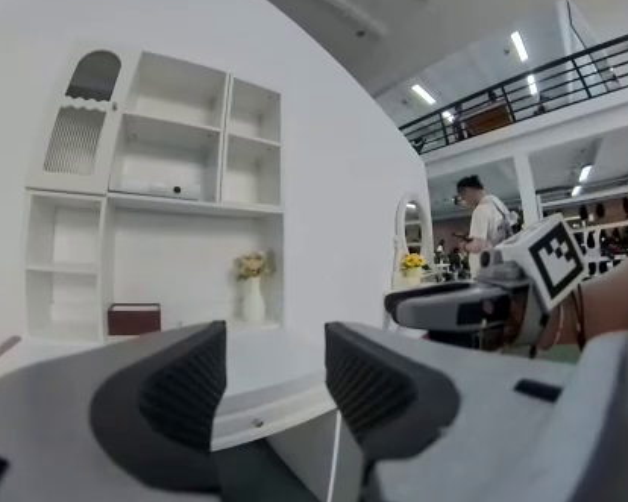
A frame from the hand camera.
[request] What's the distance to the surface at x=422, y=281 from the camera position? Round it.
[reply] Its depth is about 1.9 metres.
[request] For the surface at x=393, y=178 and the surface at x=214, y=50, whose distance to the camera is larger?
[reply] It would be the surface at x=393, y=178.
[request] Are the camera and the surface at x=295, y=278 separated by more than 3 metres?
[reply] No
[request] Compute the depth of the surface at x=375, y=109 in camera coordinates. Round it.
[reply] Around 1.9 metres.
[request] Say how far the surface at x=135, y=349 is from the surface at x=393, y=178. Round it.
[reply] Looks like 2.1 metres.
